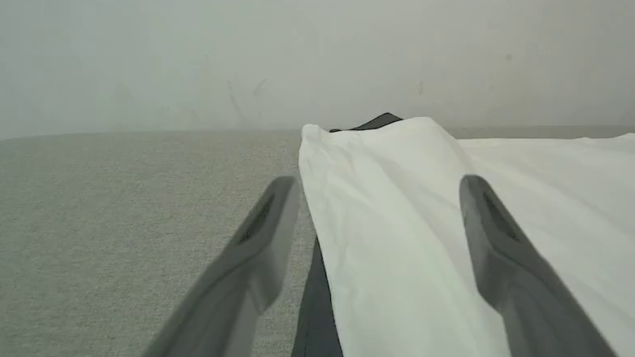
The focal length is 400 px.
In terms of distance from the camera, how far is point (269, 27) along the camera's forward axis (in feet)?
1.706

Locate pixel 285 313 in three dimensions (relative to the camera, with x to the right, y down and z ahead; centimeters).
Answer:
(-1.6, 7.0, 22.4)

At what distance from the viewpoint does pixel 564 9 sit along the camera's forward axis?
1.559 ft

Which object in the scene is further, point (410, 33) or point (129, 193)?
point (410, 33)

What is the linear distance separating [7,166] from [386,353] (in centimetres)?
38.2

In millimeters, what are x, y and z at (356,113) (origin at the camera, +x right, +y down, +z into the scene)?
(56, -94, 583)

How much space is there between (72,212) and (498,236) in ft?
1.064

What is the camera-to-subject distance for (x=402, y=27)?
1.667 ft

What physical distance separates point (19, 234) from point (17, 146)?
6.89 inches

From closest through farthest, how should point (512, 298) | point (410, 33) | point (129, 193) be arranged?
point (512, 298), point (129, 193), point (410, 33)

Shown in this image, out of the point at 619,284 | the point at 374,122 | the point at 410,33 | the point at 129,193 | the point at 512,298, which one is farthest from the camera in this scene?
the point at 410,33

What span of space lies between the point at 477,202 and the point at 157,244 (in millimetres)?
241

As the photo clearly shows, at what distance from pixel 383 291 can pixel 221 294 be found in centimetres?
15.9

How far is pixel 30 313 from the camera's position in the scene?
24.8 cm

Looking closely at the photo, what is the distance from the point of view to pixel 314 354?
0.199 meters

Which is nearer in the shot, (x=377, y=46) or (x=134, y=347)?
(x=134, y=347)

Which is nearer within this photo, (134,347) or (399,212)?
(134,347)

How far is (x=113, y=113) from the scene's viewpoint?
0.603m

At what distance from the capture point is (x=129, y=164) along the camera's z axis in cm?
38.2

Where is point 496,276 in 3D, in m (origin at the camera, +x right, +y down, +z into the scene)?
(0.034, 0.019, 0.075)

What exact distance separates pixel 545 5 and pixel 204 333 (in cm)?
57.7

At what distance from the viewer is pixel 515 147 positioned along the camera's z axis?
1.147ft

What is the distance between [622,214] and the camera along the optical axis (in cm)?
25.4
